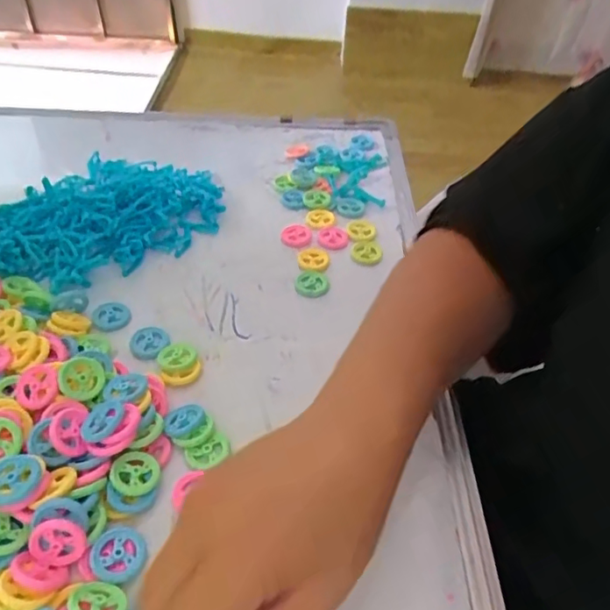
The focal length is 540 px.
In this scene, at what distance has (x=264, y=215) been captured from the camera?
1.844 feet

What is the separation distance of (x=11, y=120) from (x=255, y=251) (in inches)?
17.42

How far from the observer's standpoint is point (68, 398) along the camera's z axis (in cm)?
35.3

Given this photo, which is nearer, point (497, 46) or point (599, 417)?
point (599, 417)

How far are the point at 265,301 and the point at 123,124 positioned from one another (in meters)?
0.393

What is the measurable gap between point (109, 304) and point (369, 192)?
304 millimetres

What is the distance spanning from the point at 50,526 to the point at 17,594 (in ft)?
0.113

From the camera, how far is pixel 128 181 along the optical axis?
54.0 cm

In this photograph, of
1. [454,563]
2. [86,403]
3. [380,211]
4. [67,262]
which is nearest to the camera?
[454,563]

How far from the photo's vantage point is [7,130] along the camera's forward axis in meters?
0.732

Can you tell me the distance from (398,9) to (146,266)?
5.905 feet

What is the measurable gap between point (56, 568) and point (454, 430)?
0.799 ft

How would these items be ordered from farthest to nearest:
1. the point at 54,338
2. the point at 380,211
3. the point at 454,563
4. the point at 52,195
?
1. the point at 380,211
2. the point at 52,195
3. the point at 54,338
4. the point at 454,563

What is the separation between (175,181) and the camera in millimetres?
555

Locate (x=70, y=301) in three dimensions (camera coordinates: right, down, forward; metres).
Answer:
(-0.188, -0.003, 0.432)

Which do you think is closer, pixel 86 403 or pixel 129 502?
pixel 129 502

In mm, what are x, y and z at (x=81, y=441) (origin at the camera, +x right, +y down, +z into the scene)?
(-138, 84, 332)

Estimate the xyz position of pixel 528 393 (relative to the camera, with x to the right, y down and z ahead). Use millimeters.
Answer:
(138, 55, 332)

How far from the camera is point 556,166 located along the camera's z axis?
0.321m

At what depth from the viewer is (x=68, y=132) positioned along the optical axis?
72.5 centimetres

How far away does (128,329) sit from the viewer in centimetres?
44.1

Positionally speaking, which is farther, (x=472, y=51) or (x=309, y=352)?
(x=472, y=51)

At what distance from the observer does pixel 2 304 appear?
1.445 feet
